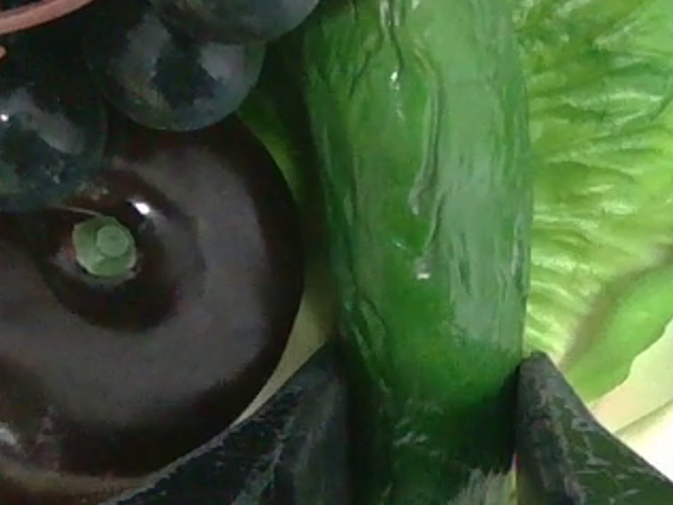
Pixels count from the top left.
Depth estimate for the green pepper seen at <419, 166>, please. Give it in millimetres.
Around 114 mm.
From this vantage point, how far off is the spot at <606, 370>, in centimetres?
Estimated at 14.5 cm.
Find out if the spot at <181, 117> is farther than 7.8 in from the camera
No.
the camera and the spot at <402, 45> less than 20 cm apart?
Yes.
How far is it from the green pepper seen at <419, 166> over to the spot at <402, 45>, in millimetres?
Just about 15 mm.
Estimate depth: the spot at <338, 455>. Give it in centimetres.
It's roughly 11.6 cm from the lens.
